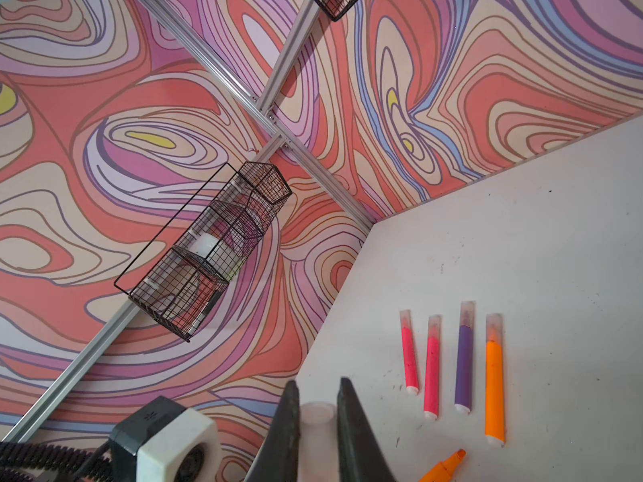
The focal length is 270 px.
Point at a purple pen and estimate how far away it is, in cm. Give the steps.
Position in the image: (463, 395)
Edge pixels: (462, 412), (466, 301)
Size in the image = sqrt((466 - 462)^2 + (412 - 301)^2) = 111 px
True size: about 13.5 cm
Distance = focal length * true size / size in the image = 270 * 13.5 / 111 = 32.8 cm
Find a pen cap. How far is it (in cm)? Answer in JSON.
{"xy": [492, 318], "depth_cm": 33.2}
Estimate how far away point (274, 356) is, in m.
0.676
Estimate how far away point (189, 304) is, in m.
0.596
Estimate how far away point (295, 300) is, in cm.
72.9
